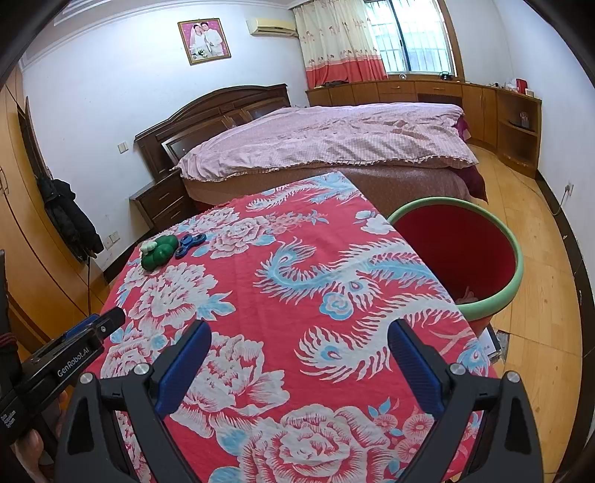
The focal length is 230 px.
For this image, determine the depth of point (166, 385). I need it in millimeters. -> 63 mm
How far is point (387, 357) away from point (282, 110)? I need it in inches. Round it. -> 111 in
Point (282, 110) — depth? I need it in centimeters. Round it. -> 230 cm
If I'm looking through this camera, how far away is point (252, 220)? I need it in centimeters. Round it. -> 42 cm
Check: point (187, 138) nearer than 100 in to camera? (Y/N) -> Y
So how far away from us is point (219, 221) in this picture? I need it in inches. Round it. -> 18 in
